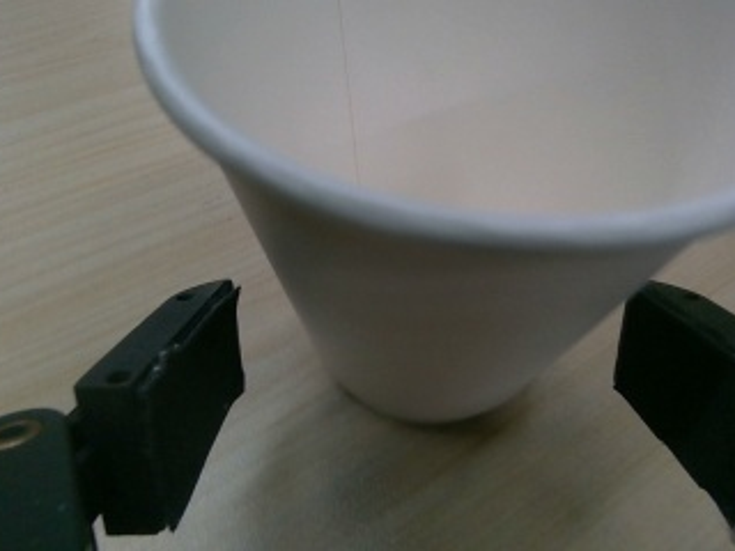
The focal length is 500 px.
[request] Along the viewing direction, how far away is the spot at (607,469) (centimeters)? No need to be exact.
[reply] 12 cm.
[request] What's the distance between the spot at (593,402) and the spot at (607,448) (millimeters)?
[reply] Best guess: 12 mm.
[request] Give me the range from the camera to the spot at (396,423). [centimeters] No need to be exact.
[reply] About 13 cm from the camera.
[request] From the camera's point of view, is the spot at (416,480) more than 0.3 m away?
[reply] no
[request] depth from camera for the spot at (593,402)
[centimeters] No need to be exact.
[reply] Its depth is about 13 cm.
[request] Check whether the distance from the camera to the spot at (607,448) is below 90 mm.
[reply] no
